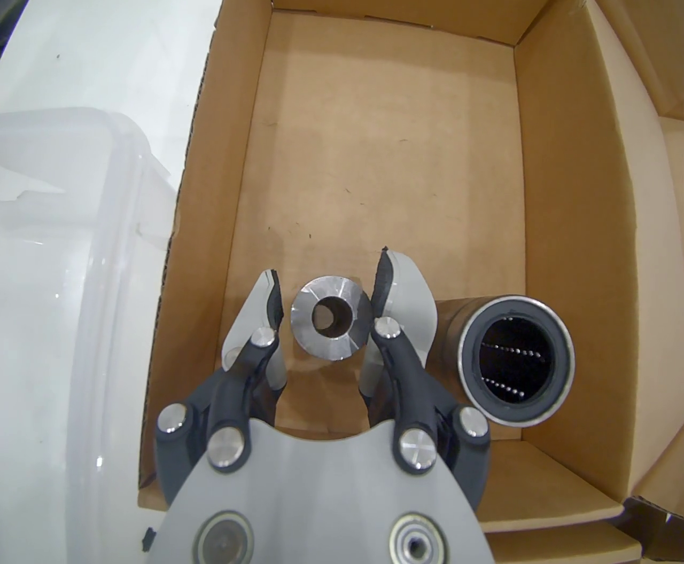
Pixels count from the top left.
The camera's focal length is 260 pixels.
Can you tell how far the black-lined hollow is from the camera? Answer missing if you can't see it.
Answer:
11.4 centimetres.
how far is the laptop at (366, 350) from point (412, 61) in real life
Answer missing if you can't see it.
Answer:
missing
distance from camera to point (148, 328)?
Answer:
16.1 centimetres.
How much distance separates the camera from point (294, 158)?
Answer:
17.6 centimetres.
